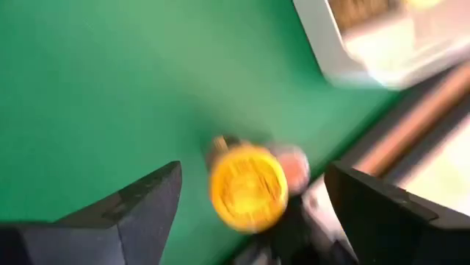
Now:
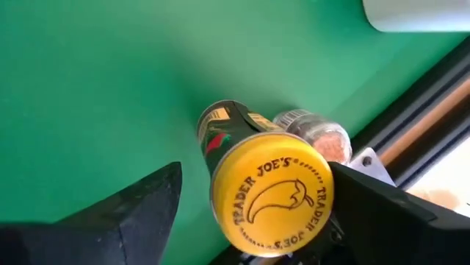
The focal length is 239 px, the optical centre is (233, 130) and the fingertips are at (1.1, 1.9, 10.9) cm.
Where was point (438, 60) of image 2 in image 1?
[377, 115]
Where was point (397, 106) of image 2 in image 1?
[350, 147]
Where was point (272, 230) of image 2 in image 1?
[247, 209]
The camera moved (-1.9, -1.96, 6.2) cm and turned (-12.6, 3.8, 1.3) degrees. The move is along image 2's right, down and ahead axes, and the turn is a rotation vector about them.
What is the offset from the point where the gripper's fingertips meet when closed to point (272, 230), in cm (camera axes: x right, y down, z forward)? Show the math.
In image 1: (247, 209)
Lens distortion: small
Corrected for the turn = (247, 209) rotated by (12.6, -3.8, -1.3) degrees = (232, 154)
Parallax in y = 154 − 230 = -76 px
Pixels from centre = 154 − 130 = 24 px
Depth = (focal length × move down − pixels from centre × move ahead) ÷ parallax = (239 × (-1.96) − 24 × 6.2) ÷ (-76) = (-468.44 − 148.8) ÷ (-76) = -617.24 ÷ (-76) = 8.1 cm
Right of the camera = (x − centre x) × depth ÷ focal length = (272 − 233) × 8.1 ÷ 239 = 1.3 cm
Down from the camera = (y − centre y) × depth ÷ focal length = (230 − 130) × 8.1 ÷ 239 = 3.4 cm
From the fingertips = (right, down, depth) − fingertips = (1.3, 3.4, 8.1) − (1.1, 1.9, 10.9) = (0.2, 1.5, -2.8) cm
Between the fingers? maybe
